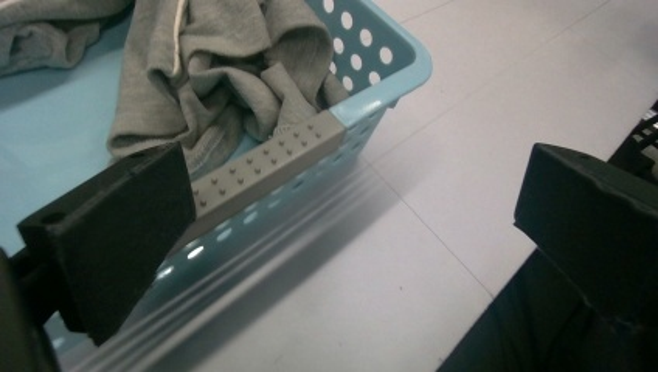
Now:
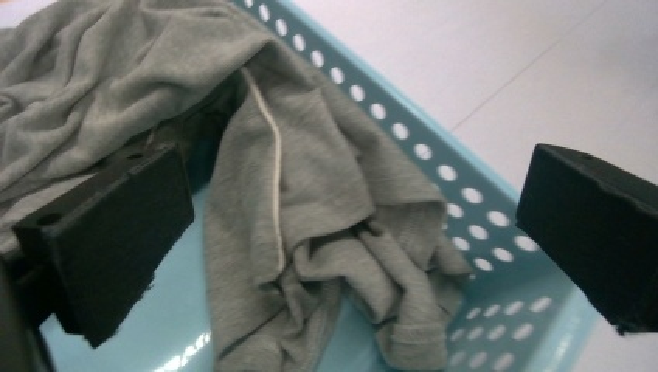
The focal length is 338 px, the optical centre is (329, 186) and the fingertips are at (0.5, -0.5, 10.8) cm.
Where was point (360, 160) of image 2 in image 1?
[264, 7]
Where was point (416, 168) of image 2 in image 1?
[304, 2]
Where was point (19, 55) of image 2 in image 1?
out of view
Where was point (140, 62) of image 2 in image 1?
out of view
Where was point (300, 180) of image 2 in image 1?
[205, 13]
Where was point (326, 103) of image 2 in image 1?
out of view
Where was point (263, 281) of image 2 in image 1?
[153, 67]
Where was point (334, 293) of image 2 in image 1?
[234, 126]
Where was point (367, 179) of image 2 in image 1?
[266, 18]
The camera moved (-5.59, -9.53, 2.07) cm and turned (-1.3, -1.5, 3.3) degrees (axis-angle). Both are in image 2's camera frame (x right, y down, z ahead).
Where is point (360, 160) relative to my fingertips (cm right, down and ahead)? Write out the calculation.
Match in image 1: (264, 7)
Lens distortion: small
Corrected for the turn = (264, 7) rotated by (1.3, 1.5, -3.3) degrees = (262, 2)
Parallax in y = 2 - 160 = -158 px
Pixels from centre = 2 - 186 = -184 px
Depth = (focal length × move down - pixels from centre × move ahead) / parallax = (338 × (-9.53) - (-184) × 2.07) / (-158) = (-3221.14 - (-380.88)) / (-158) = -2840.26 / (-158) = 18.0 cm
Right of the camera = (x - centre x) × depth / focal length = (360 - 329) × 18.0 / 338 = 1.7 cm
Down from the camera = (y - centre y) × depth / focal length = (160 - 186) × 18.0 / 338 = -1.4 cm
Offset = (right, down, depth) - fingertips = (1.7, -1.4, 18.0) - (0.5, -0.5, 10.8) = (1.2, -0.9, 7.2) cm
Between the fingers? no
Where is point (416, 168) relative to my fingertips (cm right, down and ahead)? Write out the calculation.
Match in image 1: (304, 2)
Lens distortion: small
Corrected for the turn = (304, 2) rotated by (1.3, 1.5, -3.3) degrees = (302, -6)
Parallax in y = -6 - 168 = -174 px
Pixels from centre = -6 - 186 = -192 px
Depth = (focal length × move down - pixels from centre × move ahead) / parallax = (338 × (-9.53) - (-192) × 2.07) / (-174) = (-3221.14 - (-397.44)) / (-174) = -2823.7 / (-174) = 16.2 cm
Right of the camera = (x - centre x) × depth / focal length = (416 - 329) × 16.2 / 338 = 4.2 cm
Down from the camera = (y - centre y) × depth / focal length = (168 - 186) × 16.2 / 338 = -0.9 cm
Offset = (right, down, depth) - fingertips = (4.2, -0.9, 16.2) - (0.5, -0.5, 10.8) = (3.7, -0.4, 5.4) cm
Between the fingers? no
